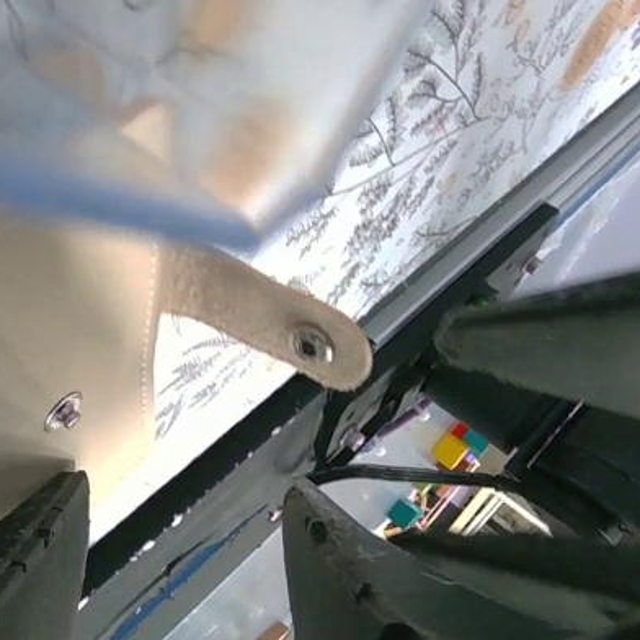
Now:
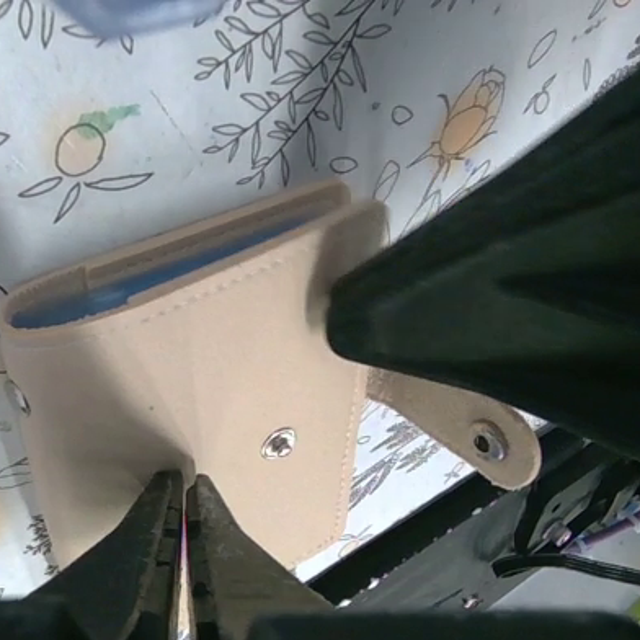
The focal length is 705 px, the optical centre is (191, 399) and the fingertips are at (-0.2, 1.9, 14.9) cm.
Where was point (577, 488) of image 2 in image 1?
[369, 394]
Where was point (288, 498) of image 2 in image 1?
[83, 455]
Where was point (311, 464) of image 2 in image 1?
[103, 421]
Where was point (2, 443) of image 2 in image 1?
out of view
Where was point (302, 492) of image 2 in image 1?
[98, 447]
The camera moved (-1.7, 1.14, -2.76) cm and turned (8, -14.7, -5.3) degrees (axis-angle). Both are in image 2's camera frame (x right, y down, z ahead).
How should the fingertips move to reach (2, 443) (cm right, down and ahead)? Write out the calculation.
Match in image 1: out of view, so can't triangulate
Depth by eye ≈ 13.4 cm
Right of the camera = (x − centre x) × depth ÷ focal length = (2 − 191) × 13.4 ÷ 705 = -3.6 cm
Down from the camera = (y − centre y) × depth ÷ focal length = (443 − 399) × 13.4 ÷ 705 = 0.8 cm
Offset = (right, down, depth) − fingertips = (-3.6, 0.8, 13.4) − (-0.2, 1.9, 14.9) = (-3.4, -1.1, -1.5) cm
Between the fingers? no
